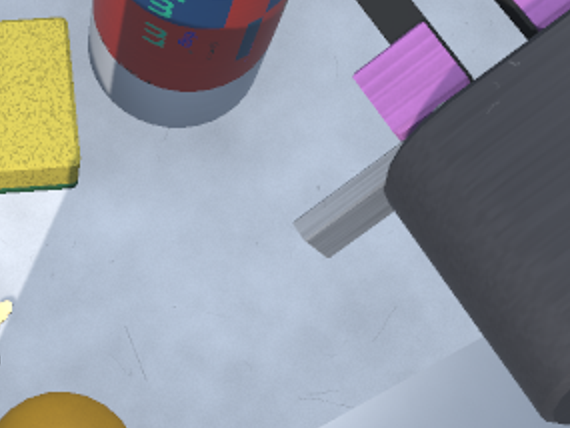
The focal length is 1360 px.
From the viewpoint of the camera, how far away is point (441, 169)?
29.1cm

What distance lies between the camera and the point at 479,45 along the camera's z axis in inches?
24.61

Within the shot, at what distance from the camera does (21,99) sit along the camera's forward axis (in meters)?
0.545

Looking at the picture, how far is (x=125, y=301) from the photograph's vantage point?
0.560m

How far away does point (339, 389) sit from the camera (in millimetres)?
566

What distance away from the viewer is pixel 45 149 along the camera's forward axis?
54.1 centimetres

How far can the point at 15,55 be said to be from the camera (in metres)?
0.550
